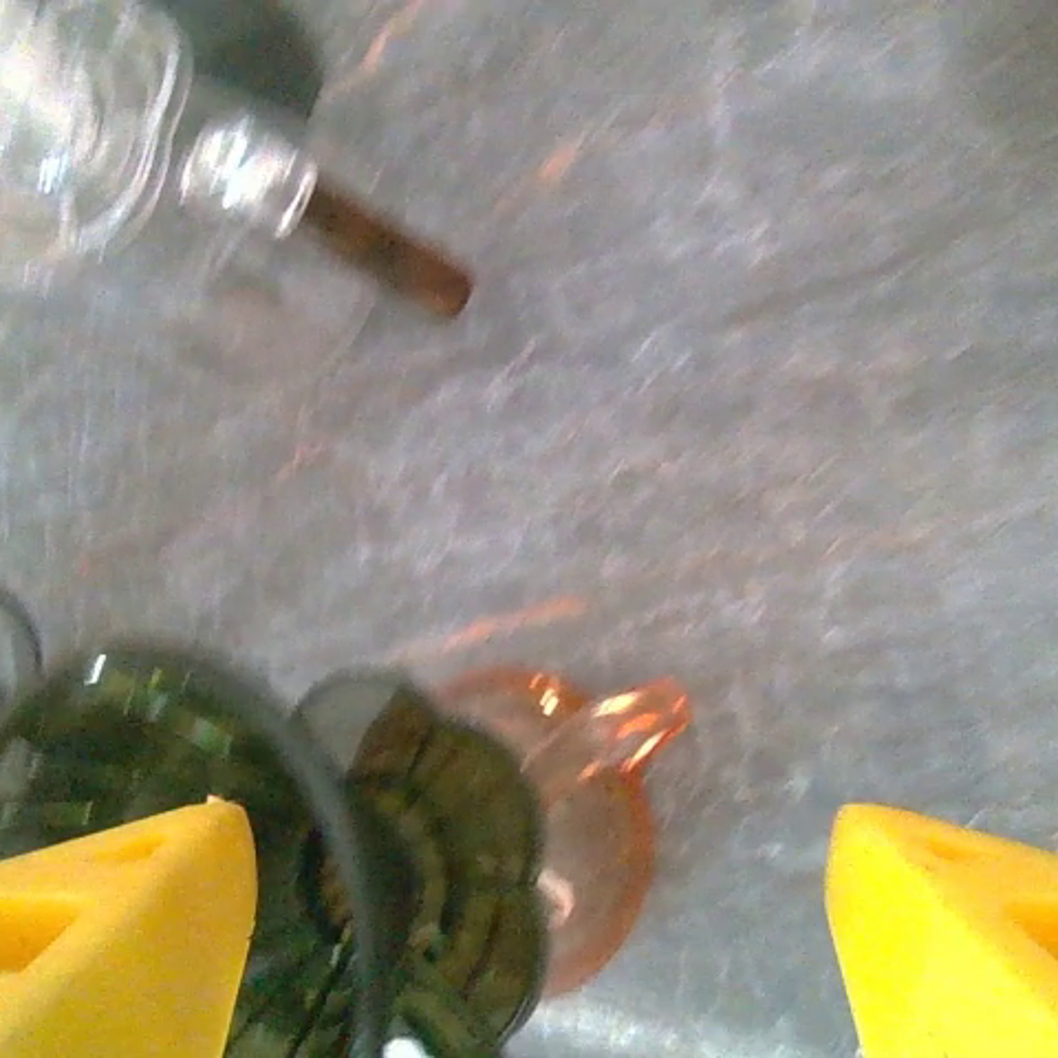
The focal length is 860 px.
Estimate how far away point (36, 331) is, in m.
0.425
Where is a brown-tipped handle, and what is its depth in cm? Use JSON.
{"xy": [364, 236], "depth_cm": 26.5}
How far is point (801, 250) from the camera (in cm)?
28.4
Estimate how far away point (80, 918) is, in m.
0.067
